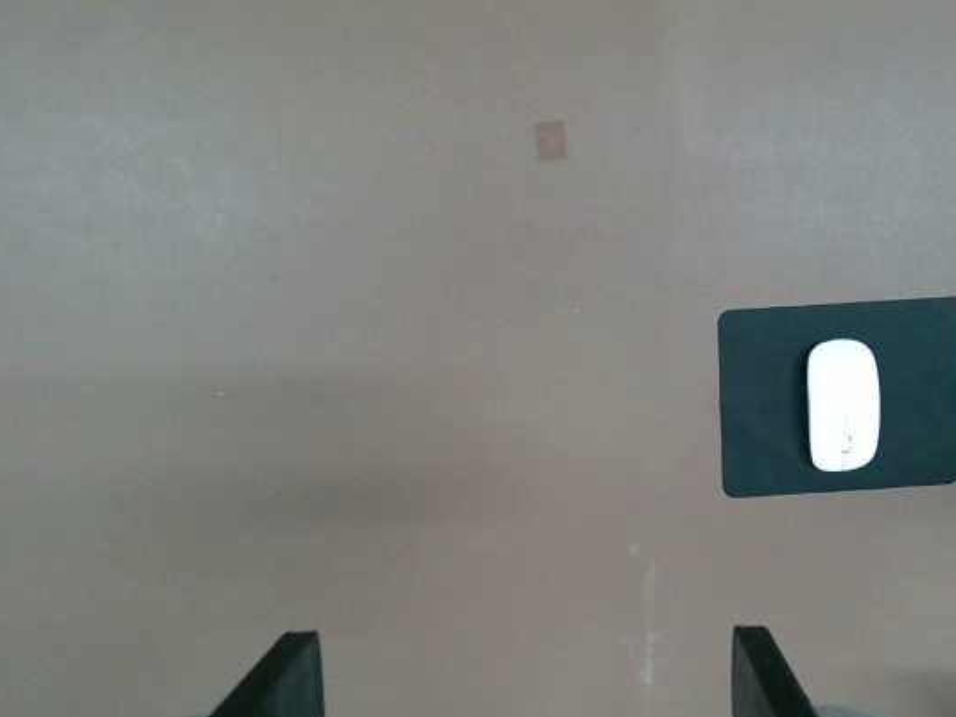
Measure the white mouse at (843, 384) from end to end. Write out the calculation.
Real span ≈ 10.9 cm
Endpoints: (843, 339), (843, 470)
Apparent span = 470 − 339 = 131 px
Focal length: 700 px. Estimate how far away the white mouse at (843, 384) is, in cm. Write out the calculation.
Distance from the camera = focal length × real span ÷ apparent span = 700 × 10.9 ÷ 131 = 58.2 cm
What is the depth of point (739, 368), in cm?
58.1
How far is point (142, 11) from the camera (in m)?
0.532
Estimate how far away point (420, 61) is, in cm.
53.9
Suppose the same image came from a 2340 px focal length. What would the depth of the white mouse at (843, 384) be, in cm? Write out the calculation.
Distance from the camera = focal length × real span ÷ apparent span = 2340 × 10.9 ÷ 131 = 194.7 cm
